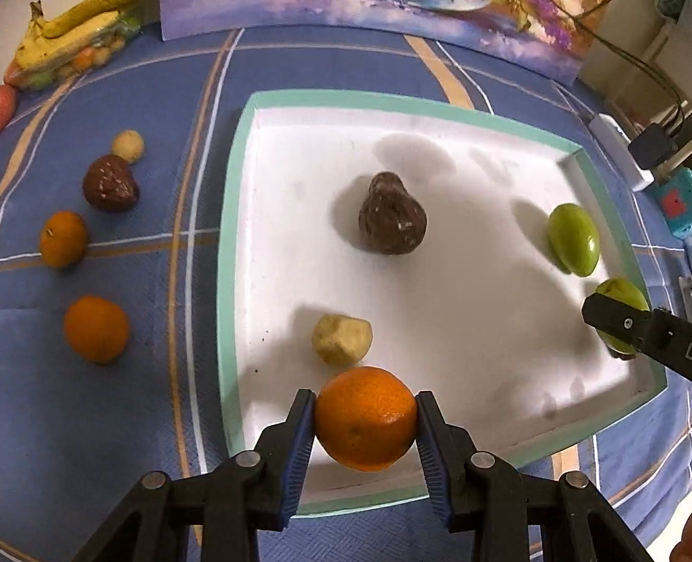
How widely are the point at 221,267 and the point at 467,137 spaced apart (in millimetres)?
207

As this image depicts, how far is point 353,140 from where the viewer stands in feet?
0.678

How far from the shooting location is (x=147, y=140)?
0.188 meters

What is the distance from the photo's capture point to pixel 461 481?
6.4 cm

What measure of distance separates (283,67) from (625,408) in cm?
37.9

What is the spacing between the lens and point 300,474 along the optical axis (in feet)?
0.263

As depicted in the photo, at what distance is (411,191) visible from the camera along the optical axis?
0.196m

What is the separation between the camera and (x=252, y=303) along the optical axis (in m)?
0.154

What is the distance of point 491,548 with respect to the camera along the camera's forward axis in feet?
0.133

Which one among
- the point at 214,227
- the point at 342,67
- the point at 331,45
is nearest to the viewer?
the point at 214,227

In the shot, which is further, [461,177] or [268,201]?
[461,177]

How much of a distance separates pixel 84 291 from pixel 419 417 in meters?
0.187

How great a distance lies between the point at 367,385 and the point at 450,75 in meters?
0.312

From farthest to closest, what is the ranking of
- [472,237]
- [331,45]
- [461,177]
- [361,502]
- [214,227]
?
[331,45], [461,177], [472,237], [214,227], [361,502]

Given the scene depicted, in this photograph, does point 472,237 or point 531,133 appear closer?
point 472,237

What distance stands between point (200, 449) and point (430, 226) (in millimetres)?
174

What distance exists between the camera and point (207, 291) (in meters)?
0.154

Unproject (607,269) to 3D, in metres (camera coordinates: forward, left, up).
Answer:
(0.206, -0.220, 0.016)

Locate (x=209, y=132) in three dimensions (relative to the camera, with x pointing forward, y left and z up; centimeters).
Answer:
(19.6, 9.7, 10.6)

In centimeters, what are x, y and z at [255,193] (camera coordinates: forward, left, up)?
(17.9, 5.3, 5.2)

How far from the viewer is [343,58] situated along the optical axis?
0.253 m

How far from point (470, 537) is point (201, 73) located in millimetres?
392

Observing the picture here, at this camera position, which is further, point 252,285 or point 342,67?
point 342,67
